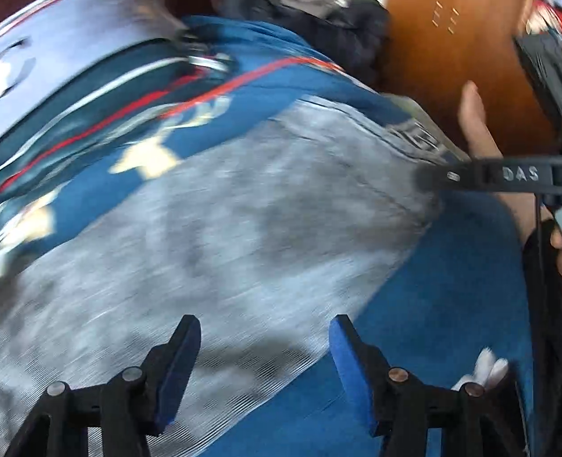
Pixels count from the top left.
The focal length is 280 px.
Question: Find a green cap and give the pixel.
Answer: not in this picture

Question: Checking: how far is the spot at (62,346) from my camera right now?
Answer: 5.4in

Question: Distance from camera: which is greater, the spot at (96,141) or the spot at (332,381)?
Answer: the spot at (96,141)

